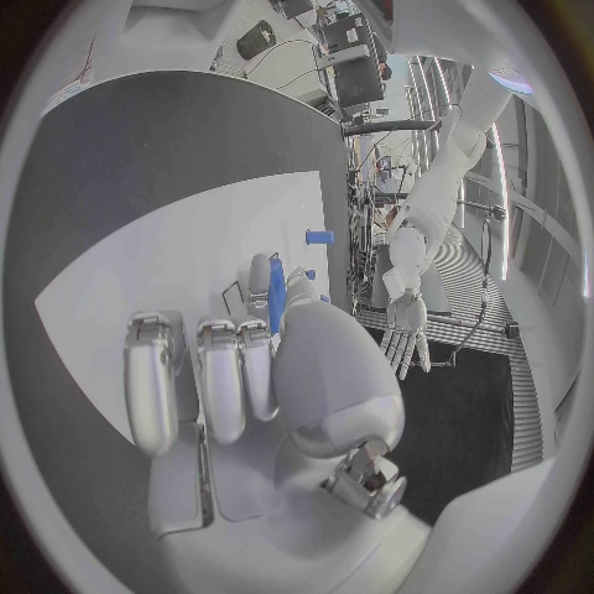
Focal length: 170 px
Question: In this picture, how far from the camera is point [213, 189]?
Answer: 4.8 in

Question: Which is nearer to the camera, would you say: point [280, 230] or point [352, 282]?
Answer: point [280, 230]

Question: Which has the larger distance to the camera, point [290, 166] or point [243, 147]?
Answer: point [290, 166]

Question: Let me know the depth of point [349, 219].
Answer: 22.6 in

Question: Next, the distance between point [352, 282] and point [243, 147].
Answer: 24.8 in

